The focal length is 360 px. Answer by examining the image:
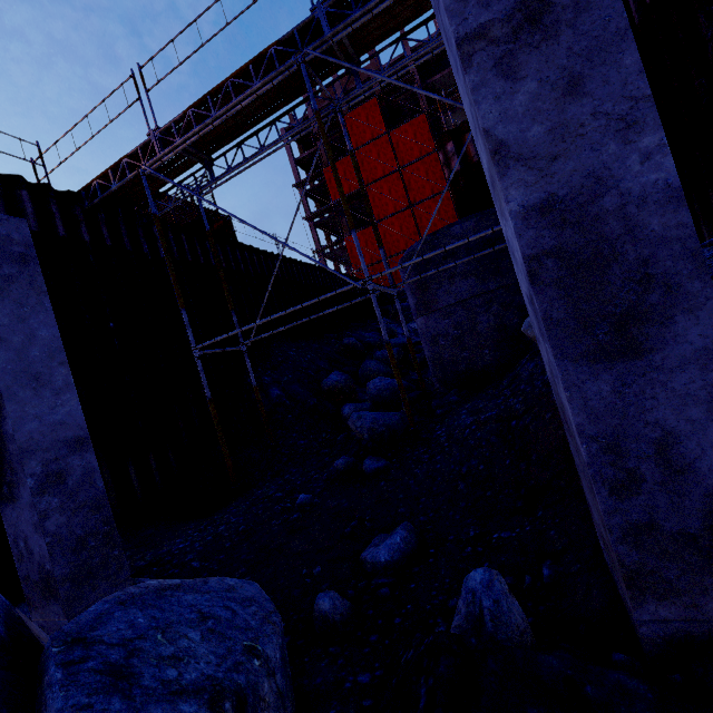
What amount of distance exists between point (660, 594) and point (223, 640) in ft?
6.78

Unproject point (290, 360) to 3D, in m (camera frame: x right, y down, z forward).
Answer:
(-2.38, 0.14, 12.81)

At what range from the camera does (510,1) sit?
1549 mm

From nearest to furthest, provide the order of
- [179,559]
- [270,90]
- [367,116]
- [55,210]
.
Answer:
[179,559], [270,90], [55,210], [367,116]

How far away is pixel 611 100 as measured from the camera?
4.78 feet

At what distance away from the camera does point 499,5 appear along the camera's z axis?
1.56 metres

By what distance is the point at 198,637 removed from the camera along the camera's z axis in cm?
177

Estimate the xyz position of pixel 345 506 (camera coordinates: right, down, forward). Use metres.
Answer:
(-0.15, 2.06, 4.91)

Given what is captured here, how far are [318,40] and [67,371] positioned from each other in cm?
615

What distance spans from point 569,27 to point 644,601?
249 centimetres

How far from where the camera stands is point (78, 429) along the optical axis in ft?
12.3

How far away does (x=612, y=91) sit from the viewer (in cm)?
145

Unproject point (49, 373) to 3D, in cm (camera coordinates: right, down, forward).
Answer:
(-315, 18, 366)

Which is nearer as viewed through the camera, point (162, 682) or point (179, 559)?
point (162, 682)

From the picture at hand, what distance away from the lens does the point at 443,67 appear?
39531 millimetres

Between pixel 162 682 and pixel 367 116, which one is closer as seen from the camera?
pixel 162 682

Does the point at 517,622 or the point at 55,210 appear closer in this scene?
the point at 517,622

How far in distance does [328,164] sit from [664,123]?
37.3m

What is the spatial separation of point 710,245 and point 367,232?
35.9 meters

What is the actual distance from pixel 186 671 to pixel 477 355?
6.89m

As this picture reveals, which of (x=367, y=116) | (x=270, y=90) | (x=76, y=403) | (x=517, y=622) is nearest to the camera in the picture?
(x=517, y=622)

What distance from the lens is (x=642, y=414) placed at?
152 cm

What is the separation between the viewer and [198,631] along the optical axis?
1828 mm
